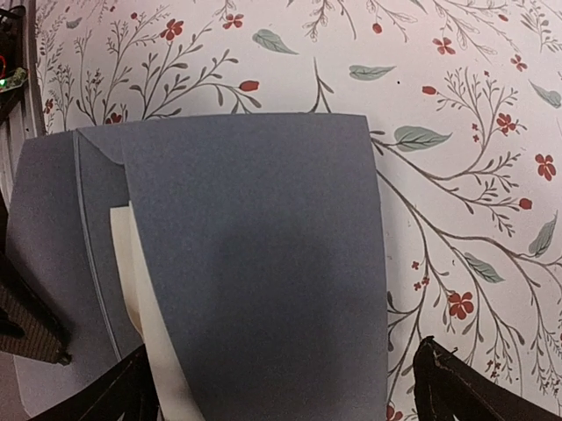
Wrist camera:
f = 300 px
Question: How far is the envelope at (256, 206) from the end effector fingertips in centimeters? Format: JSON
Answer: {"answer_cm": 5.4}

